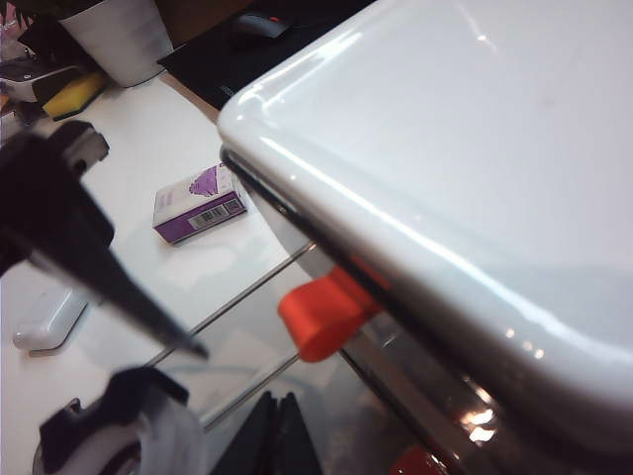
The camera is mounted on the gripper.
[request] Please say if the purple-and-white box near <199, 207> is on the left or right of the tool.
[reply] left
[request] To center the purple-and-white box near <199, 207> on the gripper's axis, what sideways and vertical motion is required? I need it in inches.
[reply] left by 3.8 inches / down by 3.6 inches
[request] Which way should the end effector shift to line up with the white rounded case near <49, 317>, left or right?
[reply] left
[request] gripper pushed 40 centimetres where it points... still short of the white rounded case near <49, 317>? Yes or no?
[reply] no
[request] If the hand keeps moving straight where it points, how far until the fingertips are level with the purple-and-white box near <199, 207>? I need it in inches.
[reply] roughly 10.3 inches
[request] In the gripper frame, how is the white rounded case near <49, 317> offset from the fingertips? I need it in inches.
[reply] left by 8.1 inches / down by 6.0 inches / forward by 7.8 inches
